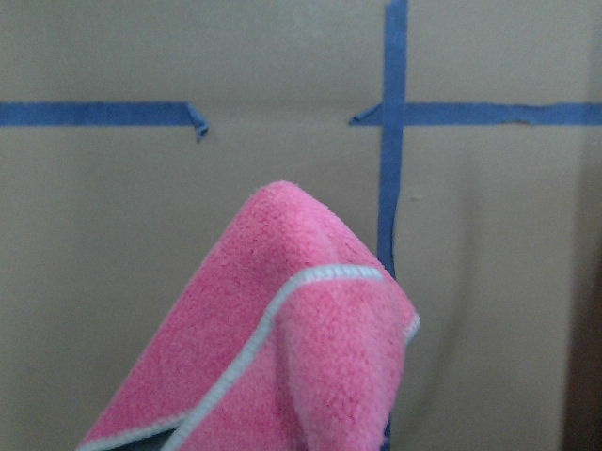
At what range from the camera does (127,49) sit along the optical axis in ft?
0.593

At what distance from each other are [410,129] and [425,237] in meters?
0.050

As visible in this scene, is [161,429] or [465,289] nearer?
[161,429]

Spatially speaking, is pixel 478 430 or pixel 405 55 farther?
pixel 478 430

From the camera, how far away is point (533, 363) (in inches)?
8.45

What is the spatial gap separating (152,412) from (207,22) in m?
0.154

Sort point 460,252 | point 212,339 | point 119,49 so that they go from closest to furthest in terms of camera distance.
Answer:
point 212,339, point 119,49, point 460,252

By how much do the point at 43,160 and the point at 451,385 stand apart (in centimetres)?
21.4

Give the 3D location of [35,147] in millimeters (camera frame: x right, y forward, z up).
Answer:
(-113, 184, 33)

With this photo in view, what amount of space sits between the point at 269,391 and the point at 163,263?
0.082 meters

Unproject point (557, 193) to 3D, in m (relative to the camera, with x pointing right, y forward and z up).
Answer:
(0.119, 0.203, 0.015)

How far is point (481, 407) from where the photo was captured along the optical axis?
216mm

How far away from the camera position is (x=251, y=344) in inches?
5.90

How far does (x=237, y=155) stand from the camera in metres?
0.190

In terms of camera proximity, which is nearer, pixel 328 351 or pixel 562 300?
pixel 328 351

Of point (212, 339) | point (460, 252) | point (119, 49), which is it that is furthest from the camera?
point (460, 252)

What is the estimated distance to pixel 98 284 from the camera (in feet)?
0.638

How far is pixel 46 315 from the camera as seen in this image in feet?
0.639

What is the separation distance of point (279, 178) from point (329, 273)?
0.062 meters

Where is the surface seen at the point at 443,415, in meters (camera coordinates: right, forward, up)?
(0.070, 0.215, -0.095)

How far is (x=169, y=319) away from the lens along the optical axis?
0.546 ft

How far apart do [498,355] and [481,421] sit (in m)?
0.035

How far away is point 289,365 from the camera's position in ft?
0.458
